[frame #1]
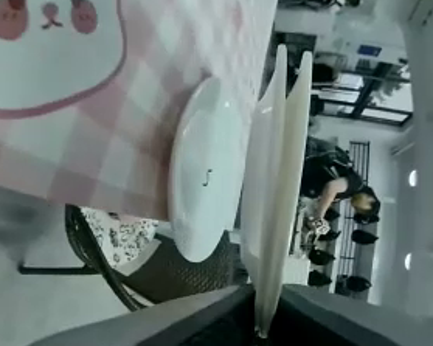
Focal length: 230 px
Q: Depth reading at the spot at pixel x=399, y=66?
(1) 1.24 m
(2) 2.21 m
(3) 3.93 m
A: (3) 3.93 m
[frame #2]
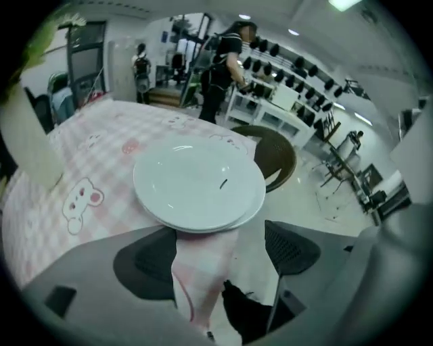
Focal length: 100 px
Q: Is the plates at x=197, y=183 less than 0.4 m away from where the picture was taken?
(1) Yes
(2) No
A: (1) Yes
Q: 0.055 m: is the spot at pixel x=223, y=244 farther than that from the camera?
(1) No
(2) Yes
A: (2) Yes
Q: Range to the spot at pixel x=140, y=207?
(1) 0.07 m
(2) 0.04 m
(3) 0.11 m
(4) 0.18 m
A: (3) 0.11 m
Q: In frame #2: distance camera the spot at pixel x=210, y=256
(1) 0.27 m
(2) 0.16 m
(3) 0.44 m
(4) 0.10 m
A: (4) 0.10 m
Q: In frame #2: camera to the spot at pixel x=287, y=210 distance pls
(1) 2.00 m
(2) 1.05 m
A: (2) 1.05 m
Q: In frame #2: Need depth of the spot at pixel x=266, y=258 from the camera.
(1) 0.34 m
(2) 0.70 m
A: (2) 0.70 m
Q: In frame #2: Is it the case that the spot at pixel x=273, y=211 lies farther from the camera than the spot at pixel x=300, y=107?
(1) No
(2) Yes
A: (1) No
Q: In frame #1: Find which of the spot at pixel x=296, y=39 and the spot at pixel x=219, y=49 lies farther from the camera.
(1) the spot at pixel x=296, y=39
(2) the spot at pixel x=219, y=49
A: (1) the spot at pixel x=296, y=39
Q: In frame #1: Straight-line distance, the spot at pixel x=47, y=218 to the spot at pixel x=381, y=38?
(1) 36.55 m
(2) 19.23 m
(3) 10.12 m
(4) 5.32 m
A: (4) 5.32 m
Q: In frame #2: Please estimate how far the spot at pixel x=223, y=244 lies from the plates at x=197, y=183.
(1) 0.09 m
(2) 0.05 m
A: (1) 0.09 m
